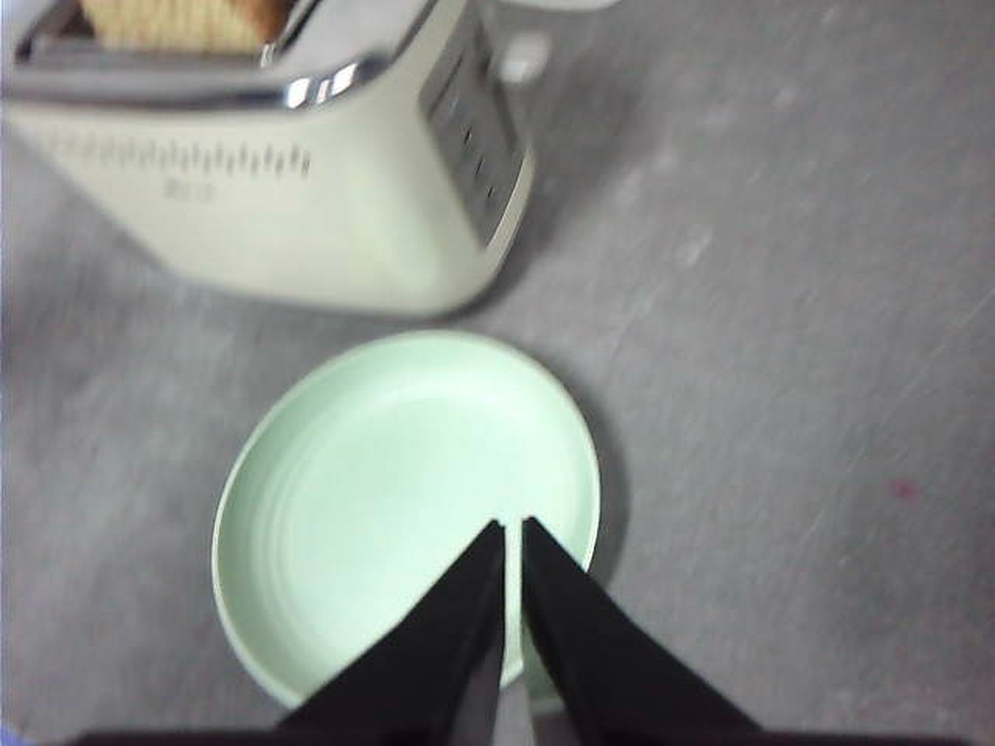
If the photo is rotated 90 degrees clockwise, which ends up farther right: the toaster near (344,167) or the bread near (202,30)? the bread
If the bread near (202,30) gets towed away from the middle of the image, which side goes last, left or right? right
